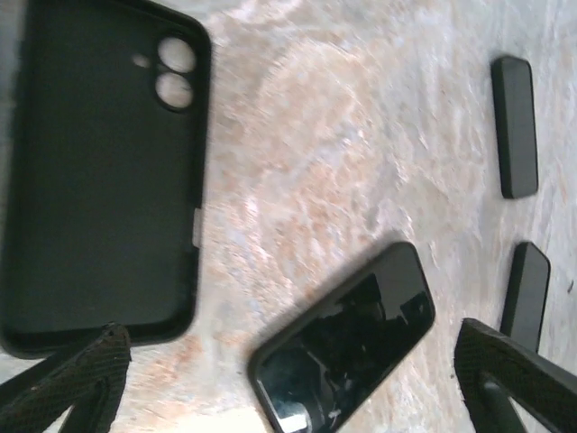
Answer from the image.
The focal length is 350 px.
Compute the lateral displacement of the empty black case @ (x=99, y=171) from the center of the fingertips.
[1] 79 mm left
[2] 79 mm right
1

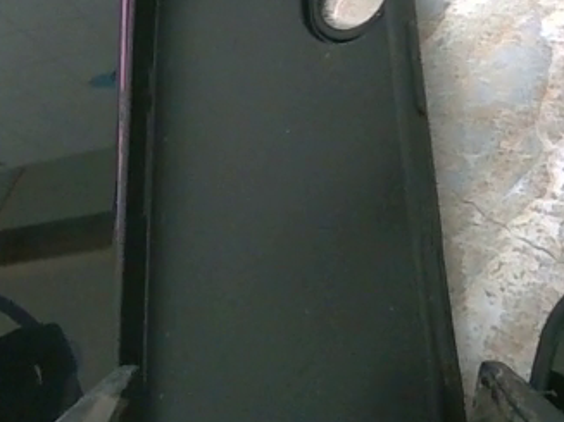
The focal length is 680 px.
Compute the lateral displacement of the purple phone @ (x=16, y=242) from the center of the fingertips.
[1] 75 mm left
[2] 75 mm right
1

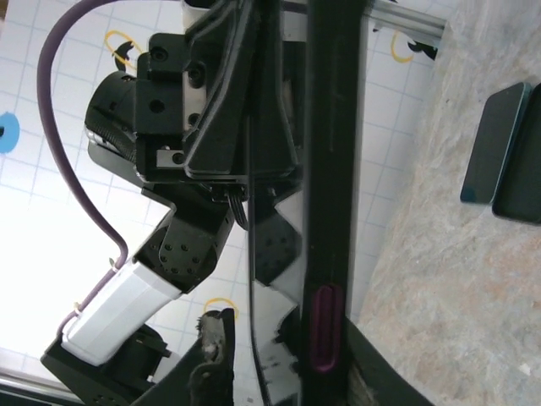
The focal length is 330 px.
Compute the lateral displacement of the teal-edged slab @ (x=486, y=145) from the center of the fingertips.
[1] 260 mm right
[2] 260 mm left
1

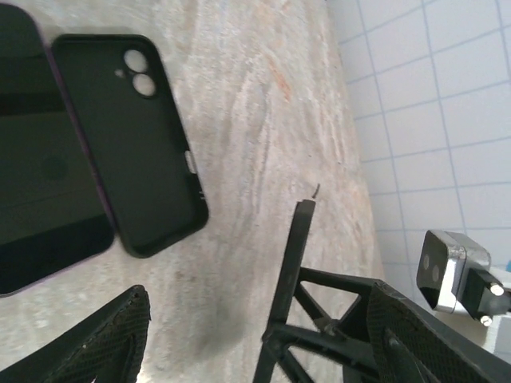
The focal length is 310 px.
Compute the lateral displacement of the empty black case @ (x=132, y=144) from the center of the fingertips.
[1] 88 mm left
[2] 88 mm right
1

